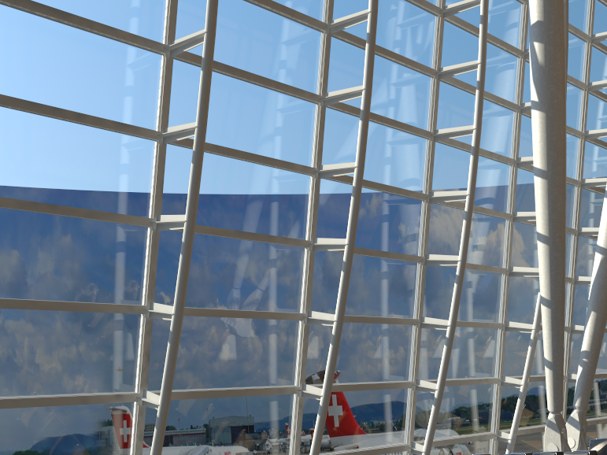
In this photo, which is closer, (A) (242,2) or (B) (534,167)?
(A) (242,2)

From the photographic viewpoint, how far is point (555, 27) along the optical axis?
1190 centimetres

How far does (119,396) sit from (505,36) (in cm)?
1041

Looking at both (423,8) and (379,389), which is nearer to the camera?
(379,389)

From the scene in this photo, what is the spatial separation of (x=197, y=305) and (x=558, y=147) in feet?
22.4

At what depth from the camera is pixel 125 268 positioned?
8.67 metres

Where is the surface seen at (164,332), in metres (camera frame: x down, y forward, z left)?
(1.38, 9.01, 1.82)

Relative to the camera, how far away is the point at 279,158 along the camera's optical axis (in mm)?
10351

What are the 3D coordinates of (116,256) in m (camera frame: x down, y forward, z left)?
(0.36, 8.60, 2.32)

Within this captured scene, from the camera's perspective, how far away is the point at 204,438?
30.7 feet

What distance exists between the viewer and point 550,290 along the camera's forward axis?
12.2m

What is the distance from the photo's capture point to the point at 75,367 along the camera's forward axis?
820cm

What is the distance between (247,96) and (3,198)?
3757mm

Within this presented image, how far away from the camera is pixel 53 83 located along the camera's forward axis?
816cm

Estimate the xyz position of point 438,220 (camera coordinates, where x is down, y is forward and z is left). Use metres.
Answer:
(-0.13, 12.80, -2.47)

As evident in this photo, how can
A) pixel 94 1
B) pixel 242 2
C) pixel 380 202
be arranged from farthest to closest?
1. pixel 380 202
2. pixel 242 2
3. pixel 94 1

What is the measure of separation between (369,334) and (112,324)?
4646 millimetres

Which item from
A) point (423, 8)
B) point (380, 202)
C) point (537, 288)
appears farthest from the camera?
point (537, 288)

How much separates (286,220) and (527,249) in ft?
21.9

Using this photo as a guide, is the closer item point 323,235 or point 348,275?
point 348,275

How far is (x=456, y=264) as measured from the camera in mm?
11888

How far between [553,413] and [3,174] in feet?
32.9

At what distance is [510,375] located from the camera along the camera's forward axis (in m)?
14.3
